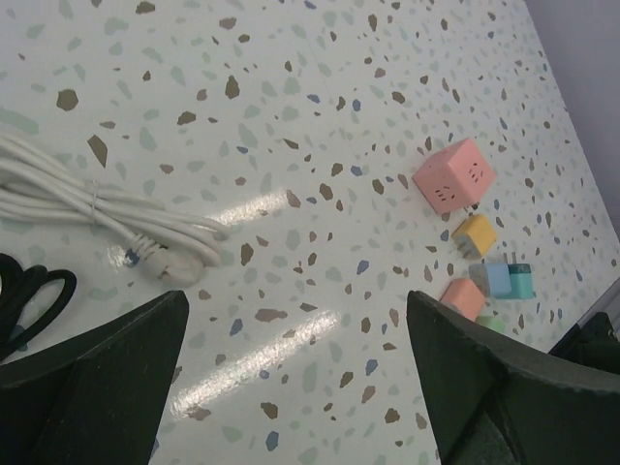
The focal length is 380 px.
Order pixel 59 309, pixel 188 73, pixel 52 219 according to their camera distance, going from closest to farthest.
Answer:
1. pixel 59 309
2. pixel 52 219
3. pixel 188 73

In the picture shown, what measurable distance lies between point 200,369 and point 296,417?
0.100 m

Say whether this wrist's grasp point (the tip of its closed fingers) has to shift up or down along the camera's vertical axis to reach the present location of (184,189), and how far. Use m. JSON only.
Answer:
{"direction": "up", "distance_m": 0.065}

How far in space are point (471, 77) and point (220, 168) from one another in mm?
420

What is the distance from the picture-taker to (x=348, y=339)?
0.380 meters

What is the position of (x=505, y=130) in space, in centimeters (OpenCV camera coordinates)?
(29.0, -16.2, 57.6)

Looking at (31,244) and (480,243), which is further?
(480,243)

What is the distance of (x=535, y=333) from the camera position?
1.722 feet

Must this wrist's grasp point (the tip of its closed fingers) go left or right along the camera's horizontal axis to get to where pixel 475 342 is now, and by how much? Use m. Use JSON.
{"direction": "right", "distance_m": 0.046}

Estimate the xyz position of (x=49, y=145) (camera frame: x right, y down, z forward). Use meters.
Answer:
(-0.203, -0.068, 0.284)

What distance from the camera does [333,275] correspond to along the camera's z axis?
0.385 m

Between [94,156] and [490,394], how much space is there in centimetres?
32.0

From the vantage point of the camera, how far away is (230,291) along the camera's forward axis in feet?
1.087

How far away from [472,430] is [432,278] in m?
0.375

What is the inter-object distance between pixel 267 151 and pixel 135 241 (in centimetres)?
15.4

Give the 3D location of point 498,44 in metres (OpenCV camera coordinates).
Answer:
(0.298, -0.313, 0.611)

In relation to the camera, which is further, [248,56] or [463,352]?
[248,56]

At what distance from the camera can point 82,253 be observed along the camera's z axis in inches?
11.12

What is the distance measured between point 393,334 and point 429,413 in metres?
0.296

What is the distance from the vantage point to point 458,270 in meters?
0.474

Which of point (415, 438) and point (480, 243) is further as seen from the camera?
point (480, 243)

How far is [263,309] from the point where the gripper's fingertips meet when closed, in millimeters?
203

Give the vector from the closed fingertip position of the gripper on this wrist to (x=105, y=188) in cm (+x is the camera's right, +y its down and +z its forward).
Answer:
(-14.7, -5.9, 12.6)

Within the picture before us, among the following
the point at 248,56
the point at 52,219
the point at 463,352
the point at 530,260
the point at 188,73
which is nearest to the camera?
the point at 463,352

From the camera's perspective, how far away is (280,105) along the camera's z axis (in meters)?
0.389

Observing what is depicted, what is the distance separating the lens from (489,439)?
8.0 cm

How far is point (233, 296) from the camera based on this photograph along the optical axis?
33.2cm
